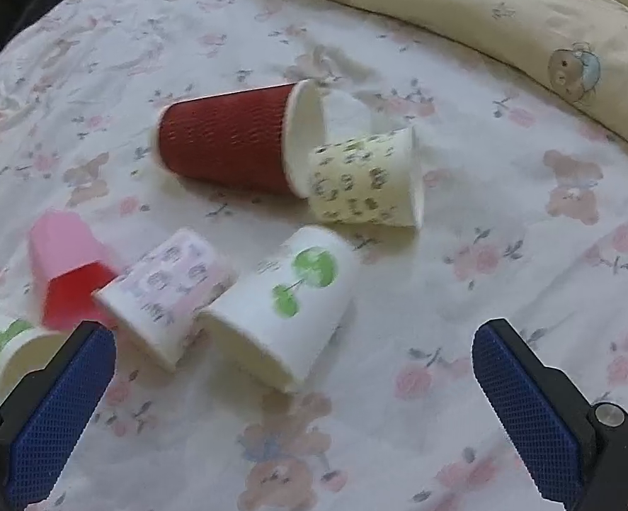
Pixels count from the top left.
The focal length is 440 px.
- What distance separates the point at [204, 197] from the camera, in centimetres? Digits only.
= 34
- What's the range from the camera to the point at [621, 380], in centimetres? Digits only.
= 21
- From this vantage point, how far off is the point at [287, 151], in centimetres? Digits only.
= 28
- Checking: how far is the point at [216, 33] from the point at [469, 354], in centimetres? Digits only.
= 45
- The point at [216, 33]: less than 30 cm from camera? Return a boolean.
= false
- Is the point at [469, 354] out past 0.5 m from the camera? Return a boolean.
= false
